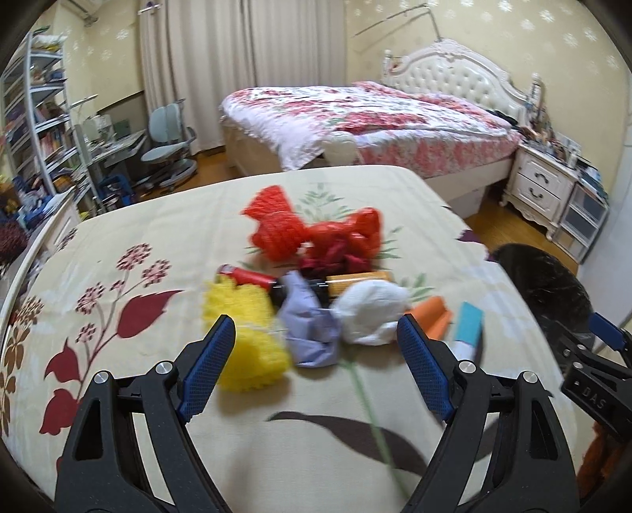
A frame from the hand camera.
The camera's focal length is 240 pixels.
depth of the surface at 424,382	8 cm
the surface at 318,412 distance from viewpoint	13 cm
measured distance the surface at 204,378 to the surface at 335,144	60 cm
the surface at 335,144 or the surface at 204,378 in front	the surface at 204,378
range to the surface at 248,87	222 cm
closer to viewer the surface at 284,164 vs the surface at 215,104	the surface at 284,164
